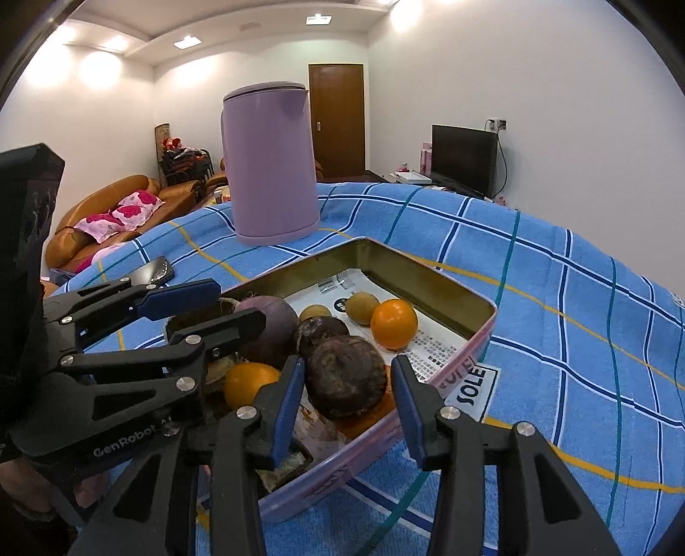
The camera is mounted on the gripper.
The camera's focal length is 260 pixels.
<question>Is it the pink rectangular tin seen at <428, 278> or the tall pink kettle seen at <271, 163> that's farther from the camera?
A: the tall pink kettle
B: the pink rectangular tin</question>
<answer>A: the tall pink kettle</answer>
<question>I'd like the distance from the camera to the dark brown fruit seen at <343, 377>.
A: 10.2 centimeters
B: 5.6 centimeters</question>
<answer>A: 10.2 centimeters</answer>
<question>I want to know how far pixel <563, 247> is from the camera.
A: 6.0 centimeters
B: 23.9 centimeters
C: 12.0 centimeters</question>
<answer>B: 23.9 centimeters</answer>
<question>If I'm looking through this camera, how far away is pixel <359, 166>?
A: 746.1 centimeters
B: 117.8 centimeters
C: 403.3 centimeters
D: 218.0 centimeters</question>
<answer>C: 403.3 centimeters</answer>
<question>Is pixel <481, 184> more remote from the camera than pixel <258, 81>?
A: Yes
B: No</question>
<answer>B: No</answer>
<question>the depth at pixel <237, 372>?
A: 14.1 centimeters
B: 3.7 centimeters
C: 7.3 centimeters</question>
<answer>A: 14.1 centimeters</answer>
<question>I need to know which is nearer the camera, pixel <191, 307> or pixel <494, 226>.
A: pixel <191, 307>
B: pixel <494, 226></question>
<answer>A: pixel <191, 307></answer>
